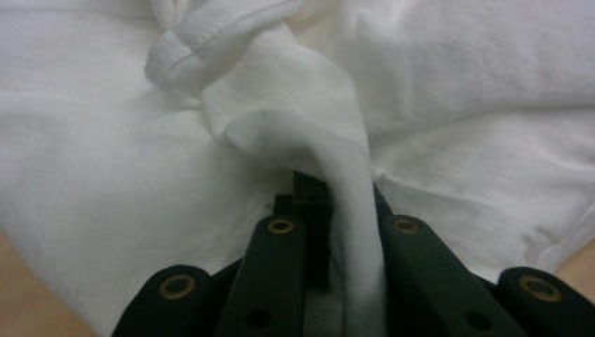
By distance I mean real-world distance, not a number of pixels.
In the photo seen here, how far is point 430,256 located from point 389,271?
1.1cm

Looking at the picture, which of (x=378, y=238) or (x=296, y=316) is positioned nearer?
(x=296, y=316)

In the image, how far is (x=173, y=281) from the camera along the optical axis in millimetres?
60

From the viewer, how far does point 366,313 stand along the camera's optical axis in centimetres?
6.9

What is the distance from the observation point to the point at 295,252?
0.066 m

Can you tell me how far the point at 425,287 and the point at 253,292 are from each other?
32 mm

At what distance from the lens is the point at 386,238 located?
2.91 inches

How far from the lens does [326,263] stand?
3.27 inches

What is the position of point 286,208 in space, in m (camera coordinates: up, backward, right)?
(-0.012, -0.092, -0.003)

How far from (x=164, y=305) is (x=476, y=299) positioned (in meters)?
0.054

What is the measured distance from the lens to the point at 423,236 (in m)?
0.072

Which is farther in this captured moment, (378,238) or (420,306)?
(378,238)

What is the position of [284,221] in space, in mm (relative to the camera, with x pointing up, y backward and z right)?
(-13, -77, -3)

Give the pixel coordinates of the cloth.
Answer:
(455, 84)

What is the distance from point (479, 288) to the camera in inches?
2.15

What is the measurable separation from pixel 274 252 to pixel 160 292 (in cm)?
2.3

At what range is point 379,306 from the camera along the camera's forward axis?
0.229 feet
